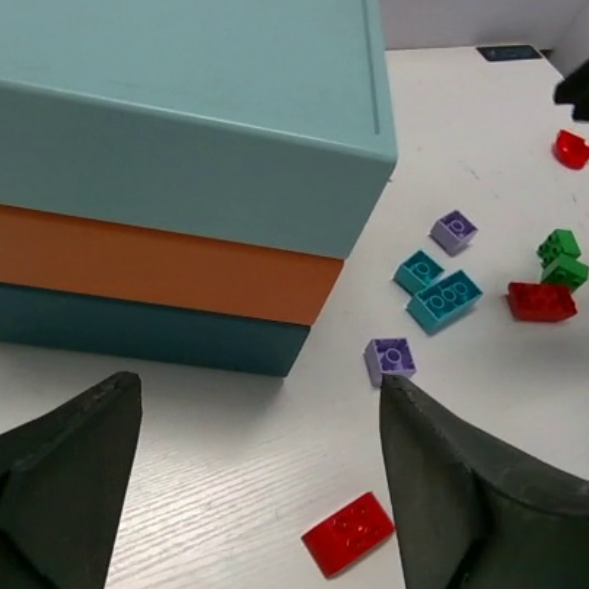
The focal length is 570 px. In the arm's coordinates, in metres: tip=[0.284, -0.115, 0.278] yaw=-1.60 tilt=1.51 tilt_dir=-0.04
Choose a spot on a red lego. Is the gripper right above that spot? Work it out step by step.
Red lego: pixel (355, 531)
Going straight down, the gripper lands at: (176, 586)
Gap right in the image ≈ 0.115 m
Gap up in the image ≈ 0.037 m
Image right, in the arm's axes = (cos(yaw), sin(yaw)) = (cos(-1.60), sin(-1.60)) = (-0.029, -1.000)
Image up, in the arm's axes = (-sin(yaw), cos(yaw)) = (1.000, -0.029)
Move = gap right * image right + gap up * image up = 0.115 * (-0.029, -1.000) + 0.037 * (1.000, -0.029) = (0.034, -0.116) m
New position = tip + move = (0.284, -0.115) + (0.034, -0.116) = (0.318, -0.231) m
Distance to move = sqrt(0.034^2 + (-0.116)^2) = 0.121 m
Lined up (within 0.02 m)? 0.121 >= 0.02, so no
